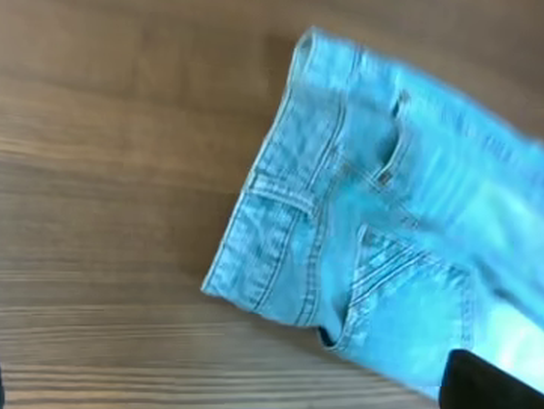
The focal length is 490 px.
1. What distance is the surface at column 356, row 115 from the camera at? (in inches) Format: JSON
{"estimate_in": 13.6}
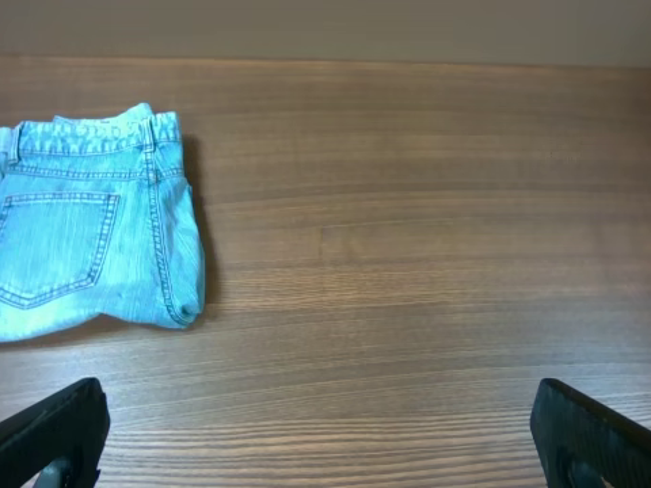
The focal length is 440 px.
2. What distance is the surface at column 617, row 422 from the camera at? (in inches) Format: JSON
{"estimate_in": 2.8}
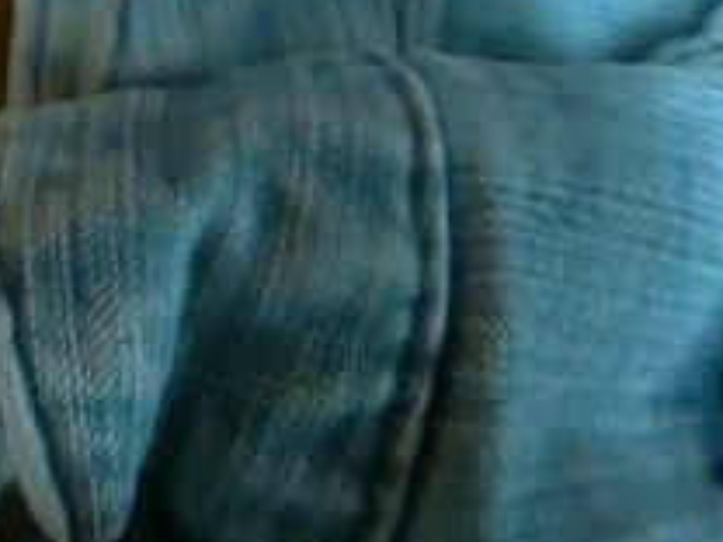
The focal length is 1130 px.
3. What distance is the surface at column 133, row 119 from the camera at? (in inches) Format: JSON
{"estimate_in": 4.0}
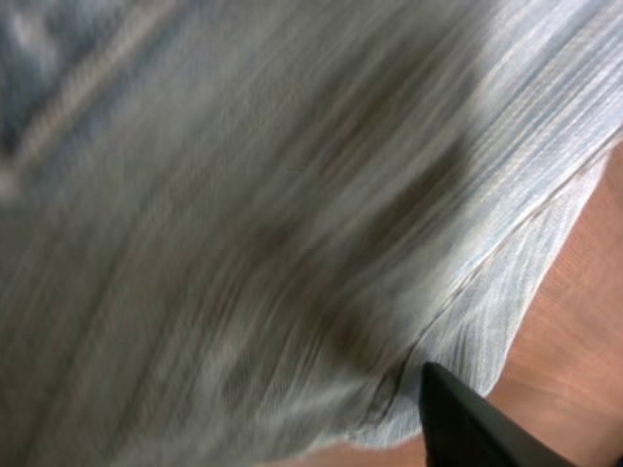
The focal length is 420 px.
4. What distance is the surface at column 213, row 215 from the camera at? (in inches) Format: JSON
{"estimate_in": 4.1}
